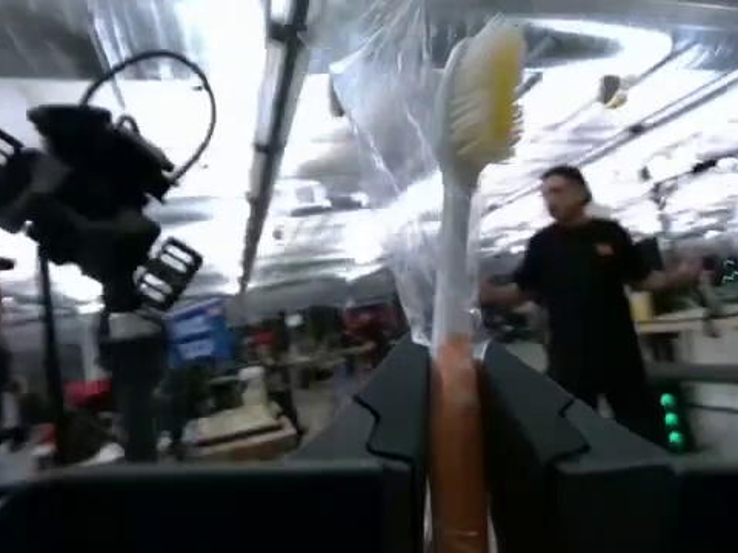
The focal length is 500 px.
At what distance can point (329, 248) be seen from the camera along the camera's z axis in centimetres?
528.7

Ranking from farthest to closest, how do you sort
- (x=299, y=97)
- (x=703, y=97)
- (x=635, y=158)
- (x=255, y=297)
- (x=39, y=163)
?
1. (x=255, y=297)
2. (x=635, y=158)
3. (x=703, y=97)
4. (x=299, y=97)
5. (x=39, y=163)

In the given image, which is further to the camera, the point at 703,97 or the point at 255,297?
the point at 255,297

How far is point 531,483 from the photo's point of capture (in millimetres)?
68

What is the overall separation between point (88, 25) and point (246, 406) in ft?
6.289

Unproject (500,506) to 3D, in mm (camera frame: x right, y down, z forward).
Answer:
(22, 39, 83)

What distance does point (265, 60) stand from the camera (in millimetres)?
2228

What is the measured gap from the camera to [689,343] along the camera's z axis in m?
3.064

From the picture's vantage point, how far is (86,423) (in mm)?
1999

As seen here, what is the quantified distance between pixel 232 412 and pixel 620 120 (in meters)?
3.671

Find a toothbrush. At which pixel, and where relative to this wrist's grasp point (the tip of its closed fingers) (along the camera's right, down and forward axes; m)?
[457, 231], offset (-0.001, -0.027, -0.009)

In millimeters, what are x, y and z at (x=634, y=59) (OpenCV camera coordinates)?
(1819, -1494, 3276)

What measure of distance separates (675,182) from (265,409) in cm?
364.0

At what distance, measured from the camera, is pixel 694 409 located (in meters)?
3.026

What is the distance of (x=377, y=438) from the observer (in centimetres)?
6.3

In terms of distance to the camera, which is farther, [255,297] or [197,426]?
[255,297]

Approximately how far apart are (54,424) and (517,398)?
212.6cm

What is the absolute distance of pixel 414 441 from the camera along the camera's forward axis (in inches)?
2.50
